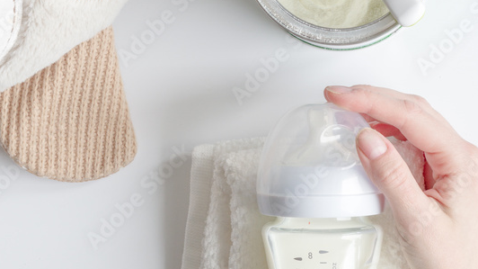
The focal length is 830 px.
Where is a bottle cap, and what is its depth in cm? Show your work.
Location: (315, 166)
Endpoints: (287, 112), (342, 218)
Size in the image = √((342 - 287)² + (218 - 112)²) = 119 px
Actual size ≈ 6.0 cm
Distance = focal length × actual size / size in the image = 830 × 6.0 / 119 = 41.8 cm
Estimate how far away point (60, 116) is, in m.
0.468
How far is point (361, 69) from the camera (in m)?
0.482
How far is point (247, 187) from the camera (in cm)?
45.8
